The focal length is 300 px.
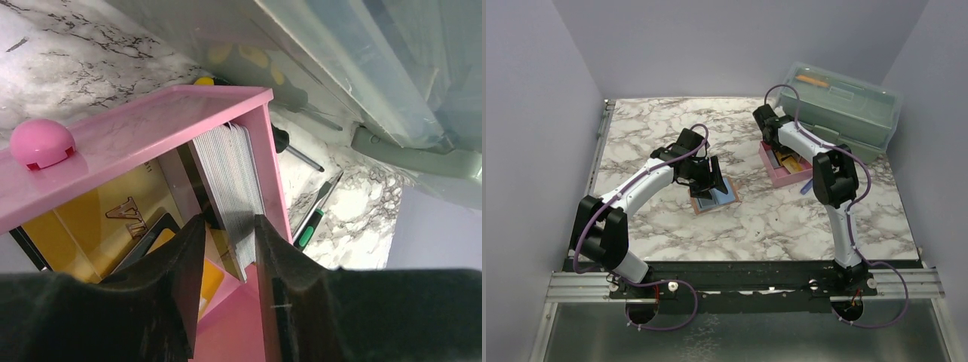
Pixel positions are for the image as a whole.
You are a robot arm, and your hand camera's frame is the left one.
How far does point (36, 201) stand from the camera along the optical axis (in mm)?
71

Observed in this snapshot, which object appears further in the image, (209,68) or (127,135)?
(209,68)

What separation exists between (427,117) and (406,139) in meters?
0.017

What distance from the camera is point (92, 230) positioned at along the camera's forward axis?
0.478 feet

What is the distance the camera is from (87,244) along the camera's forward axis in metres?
0.145

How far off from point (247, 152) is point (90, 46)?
0.088 meters

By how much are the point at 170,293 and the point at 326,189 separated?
0.687 feet

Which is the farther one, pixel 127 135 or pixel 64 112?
pixel 64 112

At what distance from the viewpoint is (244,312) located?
8.58 inches

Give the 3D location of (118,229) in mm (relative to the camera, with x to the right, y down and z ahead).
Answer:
(-66, 24, 154)

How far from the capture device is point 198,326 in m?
0.219

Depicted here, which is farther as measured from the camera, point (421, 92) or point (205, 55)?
point (205, 55)

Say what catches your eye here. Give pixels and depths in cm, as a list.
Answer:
- pink tray (150, 121): 11.3 cm
- pink knob (41, 143): 9.4 cm
- green-handled screwdriver (308, 230): 27.8 cm

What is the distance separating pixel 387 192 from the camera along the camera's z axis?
15.67 inches

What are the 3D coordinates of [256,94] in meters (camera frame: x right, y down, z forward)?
(0.005, -0.033, 0.110)

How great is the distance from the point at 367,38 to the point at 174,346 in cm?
9.1

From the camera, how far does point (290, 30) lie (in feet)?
0.207

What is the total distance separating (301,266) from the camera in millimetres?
82
